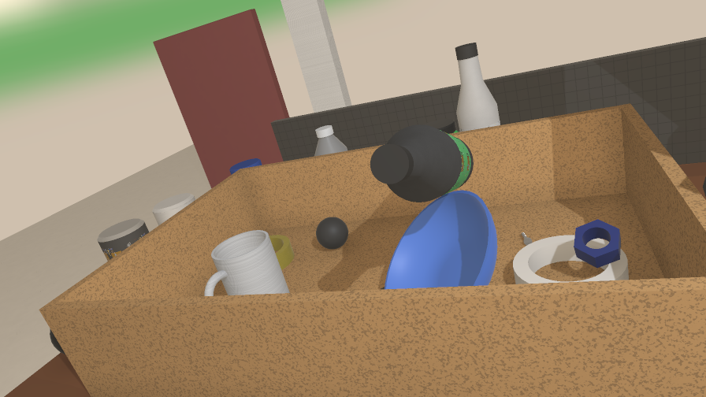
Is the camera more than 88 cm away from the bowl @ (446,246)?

Nope

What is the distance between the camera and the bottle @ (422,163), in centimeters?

39.5

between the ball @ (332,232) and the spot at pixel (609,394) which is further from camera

ball @ (332,232)

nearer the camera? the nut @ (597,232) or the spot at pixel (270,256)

nut @ (597,232)

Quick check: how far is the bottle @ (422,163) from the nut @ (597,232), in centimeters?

21.1

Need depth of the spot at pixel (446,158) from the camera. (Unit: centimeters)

43.1

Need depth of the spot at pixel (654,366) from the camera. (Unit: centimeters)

29.1

